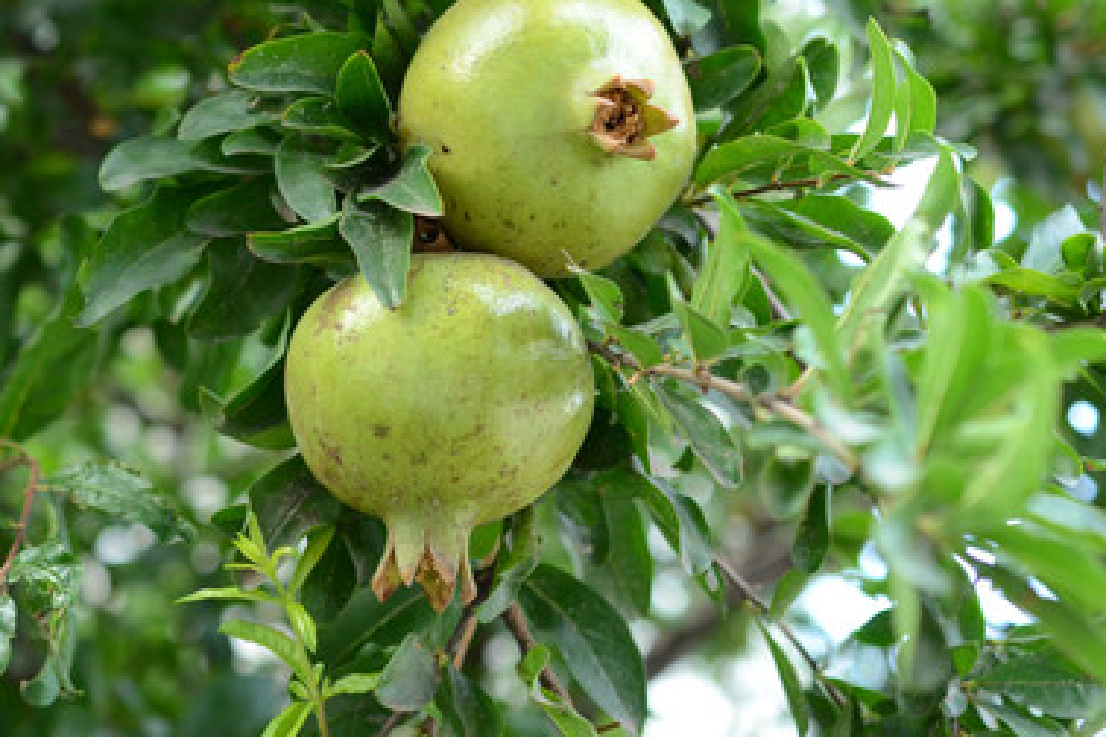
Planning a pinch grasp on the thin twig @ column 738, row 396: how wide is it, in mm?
3
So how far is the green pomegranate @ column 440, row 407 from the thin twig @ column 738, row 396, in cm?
7.5
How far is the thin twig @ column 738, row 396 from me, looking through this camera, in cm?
49.4
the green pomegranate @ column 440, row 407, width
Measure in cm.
7.2
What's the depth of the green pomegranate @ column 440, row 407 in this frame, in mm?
528
